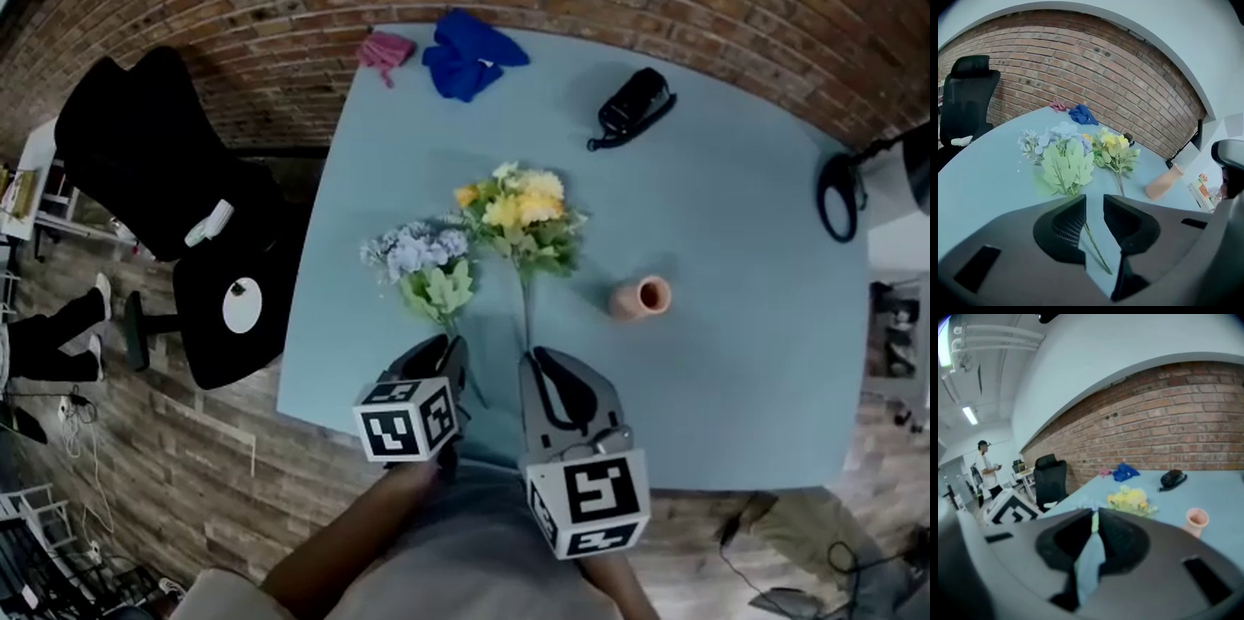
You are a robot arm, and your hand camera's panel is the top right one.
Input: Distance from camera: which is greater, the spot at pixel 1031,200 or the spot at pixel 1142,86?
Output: The spot at pixel 1142,86.
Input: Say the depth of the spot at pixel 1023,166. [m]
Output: Approximately 0.159 metres.
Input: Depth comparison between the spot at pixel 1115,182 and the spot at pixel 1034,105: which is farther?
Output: The spot at pixel 1034,105.
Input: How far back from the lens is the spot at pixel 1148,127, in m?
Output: Approximately 0.629 metres.
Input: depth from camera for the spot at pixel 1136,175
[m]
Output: Approximately 0.310 metres.
